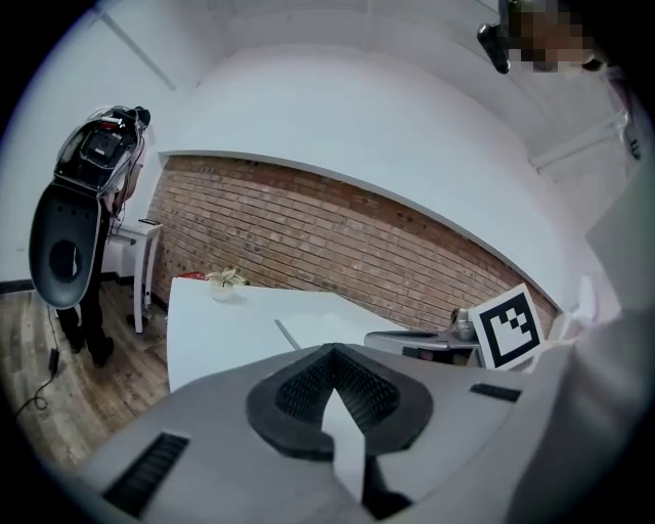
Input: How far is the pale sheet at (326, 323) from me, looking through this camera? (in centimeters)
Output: about 46.6 centimeters
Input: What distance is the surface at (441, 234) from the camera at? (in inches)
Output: about 36.9 inches
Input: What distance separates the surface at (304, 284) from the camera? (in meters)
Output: about 0.961 meters
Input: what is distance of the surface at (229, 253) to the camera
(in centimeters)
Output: about 97.0 centimeters
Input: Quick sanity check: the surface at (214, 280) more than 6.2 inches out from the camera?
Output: yes
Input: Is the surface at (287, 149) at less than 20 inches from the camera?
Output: no
